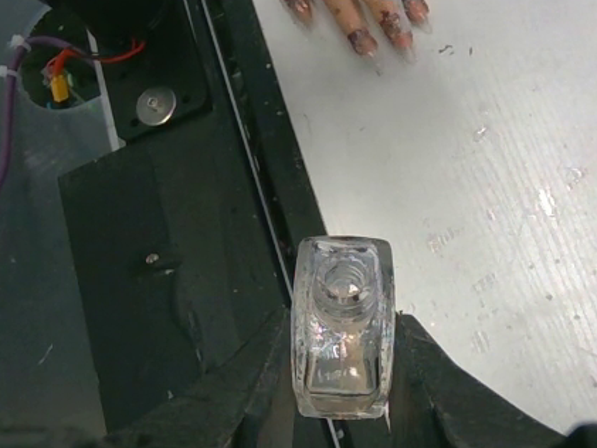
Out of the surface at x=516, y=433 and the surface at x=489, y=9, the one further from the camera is the surface at x=489, y=9.
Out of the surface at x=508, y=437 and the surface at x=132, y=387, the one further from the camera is the surface at x=132, y=387.
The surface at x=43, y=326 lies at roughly 0.422 meters from the camera.
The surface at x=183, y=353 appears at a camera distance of 0.383 meters.
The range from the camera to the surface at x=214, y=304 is 0.386 meters.
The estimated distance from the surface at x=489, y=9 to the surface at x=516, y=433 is 0.362 meters.
